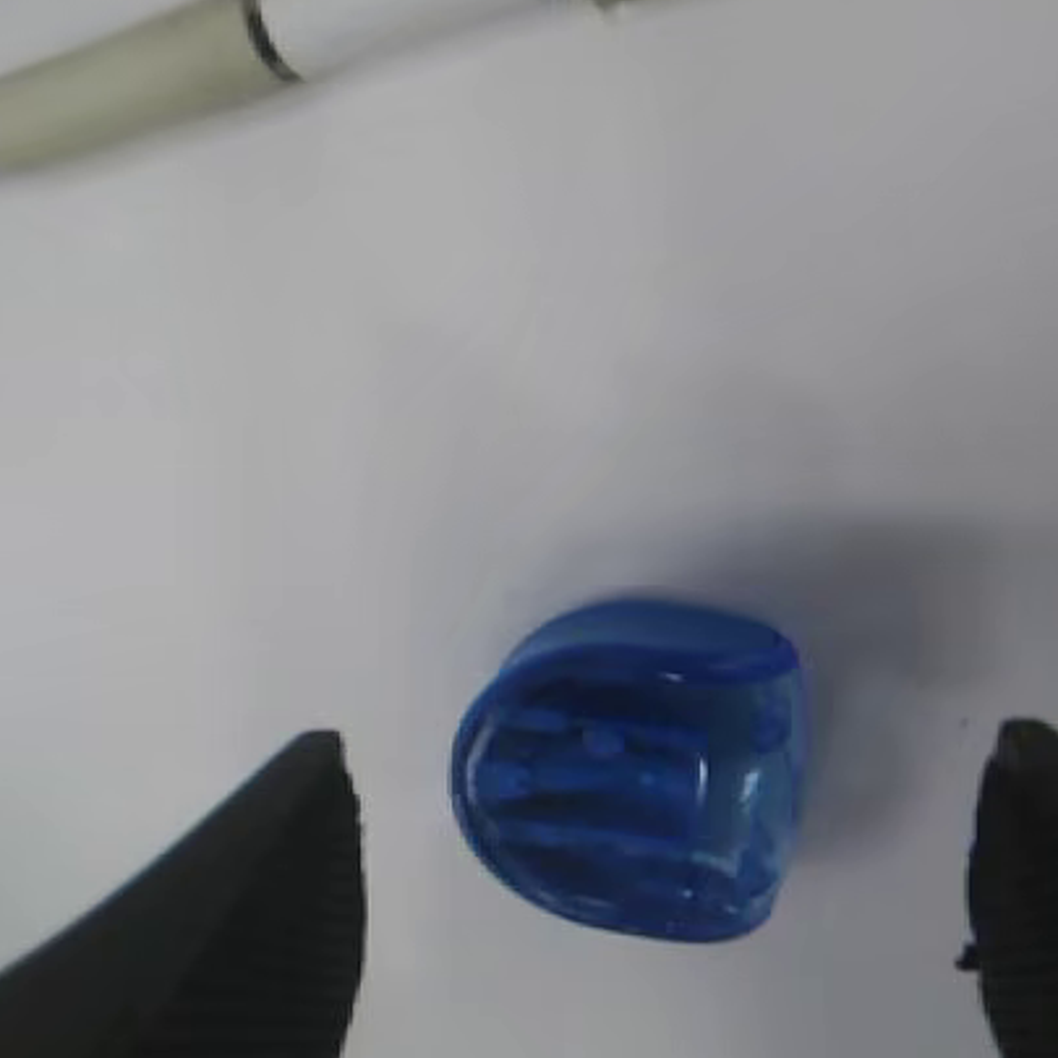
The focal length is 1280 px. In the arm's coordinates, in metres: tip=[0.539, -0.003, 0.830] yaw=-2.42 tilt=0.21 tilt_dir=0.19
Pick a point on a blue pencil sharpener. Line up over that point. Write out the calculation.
Blue pencil sharpener: pixel (636, 774)
Spot straight below the gripper: (694, 651)
Error right in the picture ≈ -0.007 m
Error up in the picture ≈ -0.015 m
Picture right, in the arm's axes = (cos(yaw), sin(yaw)) = (cos(-2.42), sin(-2.42)) = (-0.751, -0.661)
Picture up, in the arm's axes = (-sin(yaw), cos(yaw)) = (0.661, -0.751)
Move = error right × picture right + error up × picture up = -0.007 × (-0.751, -0.661) + (-0.015) × (0.661, -0.751) = (-0.005, 0.016) m
New position = tip + move = (0.539, -0.003) + (-0.005, 0.016) = (0.534, 0.013) m
Length of the move = √((-0.005)² + 0.016²) = 0.017 m
Lined up before the move (within 0.02 m)? 0.017 < 0.02, so yes
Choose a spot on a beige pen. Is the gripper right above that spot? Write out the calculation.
Beige pen: pixel (275, 35)
Spot straight below the gripper: (694, 651)
Error right in the picture ≈ -0.050 m
Error up in the picture ≈ 0.066 m
Picture right, in the arm's axes = (cos(yaw), sin(yaw)) = (cos(-2.42), sin(-2.42)) = (-0.751, -0.661)
Picture up, in the arm's axes = (-sin(yaw), cos(yaw)) = (0.661, -0.751)
Move = error right × picture right + error up × picture up = -0.050 × (-0.751, -0.661) + 0.066 × (0.661, -0.751) = (0.081, -0.017) m
New position = tip + move = (0.539, -0.003) + (0.081, -0.017) = (0.620, -0.020) m
Length of the move = √(0.081² + (-0.017)²) = 0.083 m
Lined up (within 0.02 m)? 0.083 ≥ 0.02, so no
